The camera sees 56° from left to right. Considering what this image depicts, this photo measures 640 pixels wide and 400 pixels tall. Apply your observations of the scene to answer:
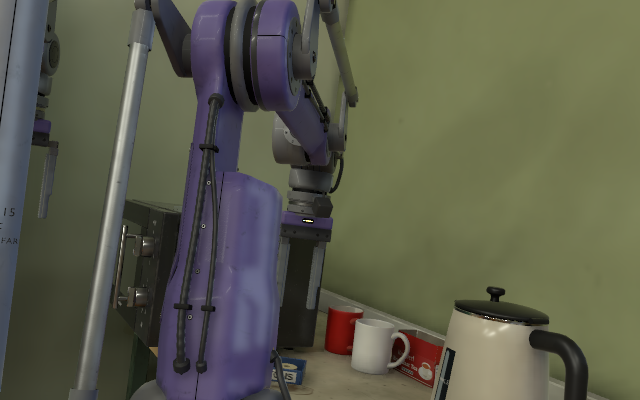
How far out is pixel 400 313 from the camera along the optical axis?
1520 mm

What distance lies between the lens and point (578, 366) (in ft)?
2.161

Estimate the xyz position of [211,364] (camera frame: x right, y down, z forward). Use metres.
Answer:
(-0.079, 0.120, 0.437)

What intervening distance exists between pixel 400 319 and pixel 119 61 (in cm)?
100.5

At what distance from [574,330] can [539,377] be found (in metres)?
0.406

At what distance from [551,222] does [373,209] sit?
608mm

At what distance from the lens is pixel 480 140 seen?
1341mm

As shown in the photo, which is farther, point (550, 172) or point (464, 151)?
point (464, 151)

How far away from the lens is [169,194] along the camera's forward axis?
5.565 ft

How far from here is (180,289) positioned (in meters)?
0.459

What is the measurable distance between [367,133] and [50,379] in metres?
1.092

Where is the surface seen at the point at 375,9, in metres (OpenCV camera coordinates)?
(0.166, -0.570, 1.793)

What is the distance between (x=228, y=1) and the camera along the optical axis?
0.525 meters

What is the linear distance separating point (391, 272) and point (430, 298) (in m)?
0.170

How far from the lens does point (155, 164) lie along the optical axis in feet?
5.487

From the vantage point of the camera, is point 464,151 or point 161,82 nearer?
point 464,151

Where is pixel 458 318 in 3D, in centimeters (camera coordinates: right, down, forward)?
(17.5, 15.0, 75.7)

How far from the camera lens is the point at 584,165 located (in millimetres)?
1098

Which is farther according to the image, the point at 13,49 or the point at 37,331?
the point at 37,331

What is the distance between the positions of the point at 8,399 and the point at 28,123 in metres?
1.439

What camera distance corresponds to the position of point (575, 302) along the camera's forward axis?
3.549 ft

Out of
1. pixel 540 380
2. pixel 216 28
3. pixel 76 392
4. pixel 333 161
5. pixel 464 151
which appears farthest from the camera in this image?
pixel 464 151

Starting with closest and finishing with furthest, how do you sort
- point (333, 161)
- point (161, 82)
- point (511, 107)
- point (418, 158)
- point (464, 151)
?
point (333, 161) < point (511, 107) < point (464, 151) < point (418, 158) < point (161, 82)
